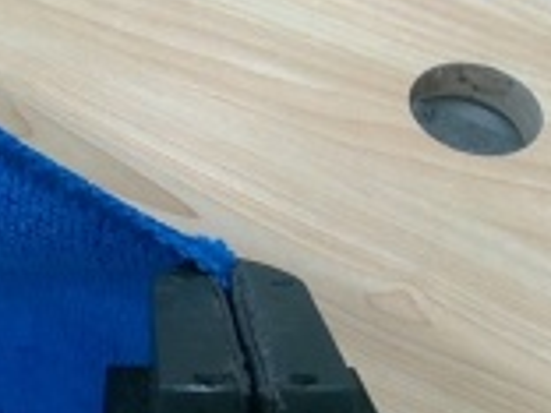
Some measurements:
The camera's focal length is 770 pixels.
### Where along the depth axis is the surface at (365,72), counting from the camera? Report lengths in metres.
0.321 m

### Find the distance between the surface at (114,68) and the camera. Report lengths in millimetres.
308 mm

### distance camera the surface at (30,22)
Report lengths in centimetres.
32.0 cm

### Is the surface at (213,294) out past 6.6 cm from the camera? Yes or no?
yes

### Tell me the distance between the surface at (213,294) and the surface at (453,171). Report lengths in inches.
8.1 in

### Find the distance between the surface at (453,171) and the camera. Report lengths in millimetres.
293 mm

